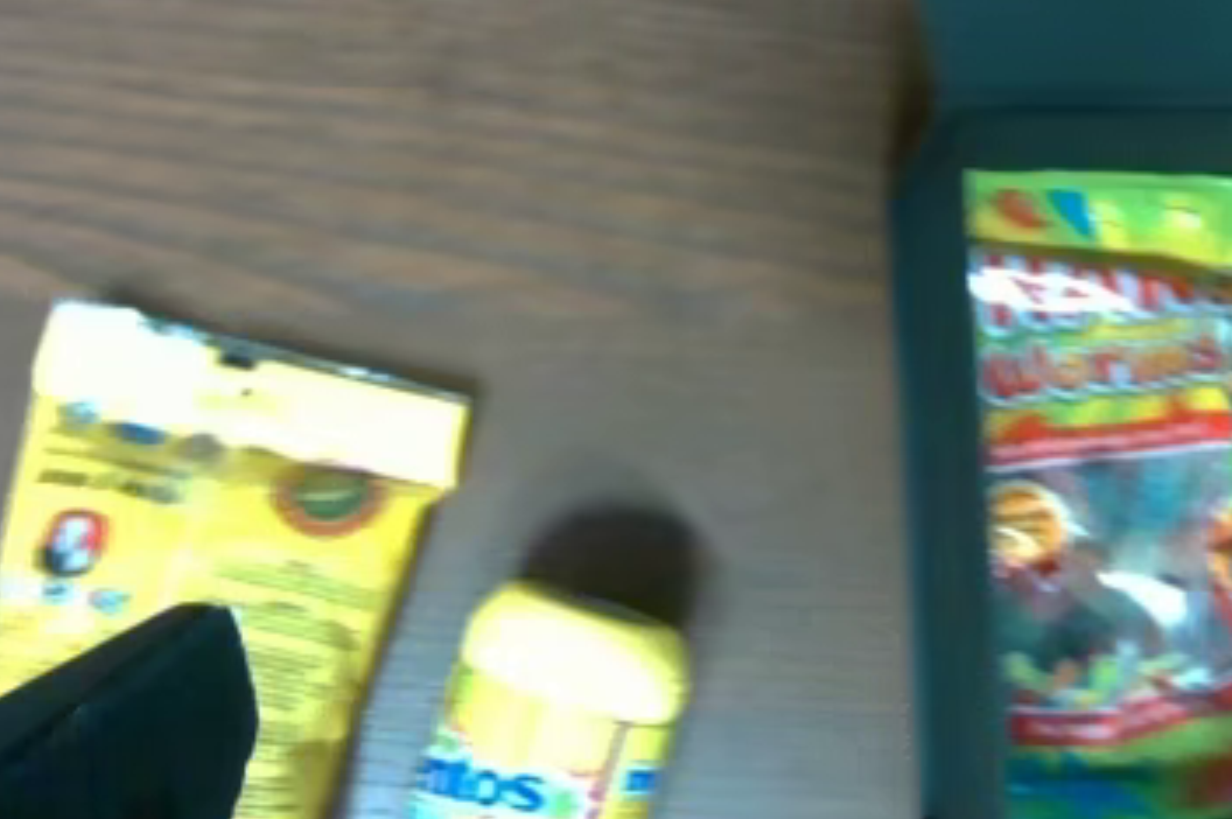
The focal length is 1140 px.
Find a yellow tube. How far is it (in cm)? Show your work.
Location: (551, 743)
Edge pixels: (434, 731), (651, 800)
Size in the image = sqrt((651 - 434)^2 + (800 - 731)^2) = 228 px
True size: about 5.4 cm
Distance from the camera = focal length * true size / size in the image = 1140 * 5.4 / 228 = 27.0 cm
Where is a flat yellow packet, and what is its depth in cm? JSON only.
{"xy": [208, 554], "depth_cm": 28.5}
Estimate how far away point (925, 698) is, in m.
0.313
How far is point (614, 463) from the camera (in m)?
0.328
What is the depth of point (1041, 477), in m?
0.310
